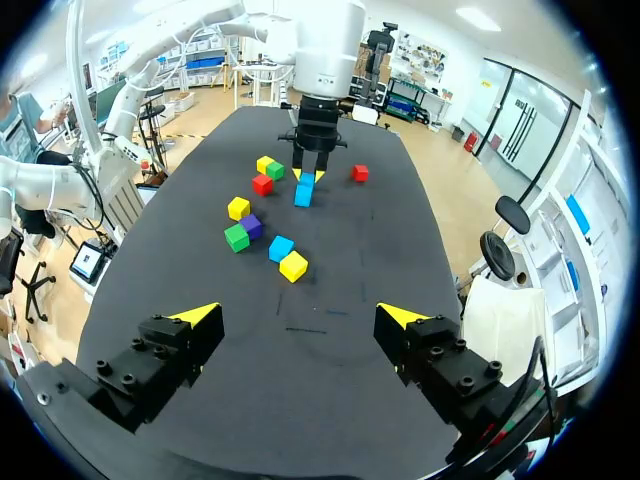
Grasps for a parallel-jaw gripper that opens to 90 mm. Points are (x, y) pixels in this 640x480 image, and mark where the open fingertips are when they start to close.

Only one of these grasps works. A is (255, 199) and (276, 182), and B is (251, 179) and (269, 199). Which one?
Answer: B

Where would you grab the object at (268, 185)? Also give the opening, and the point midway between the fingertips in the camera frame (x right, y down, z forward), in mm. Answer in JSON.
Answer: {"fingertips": [[250, 185], [275, 191]], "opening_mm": 55, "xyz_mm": [-91, -94, 434]}

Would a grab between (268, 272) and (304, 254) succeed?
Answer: Yes

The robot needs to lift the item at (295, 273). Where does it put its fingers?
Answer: [[271, 269], [301, 252]]

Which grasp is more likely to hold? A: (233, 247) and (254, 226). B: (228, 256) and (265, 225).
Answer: B

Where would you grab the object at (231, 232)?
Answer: [[226, 227], [254, 253]]

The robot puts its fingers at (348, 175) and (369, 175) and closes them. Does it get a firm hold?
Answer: Yes

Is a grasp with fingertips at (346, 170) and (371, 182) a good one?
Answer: Yes

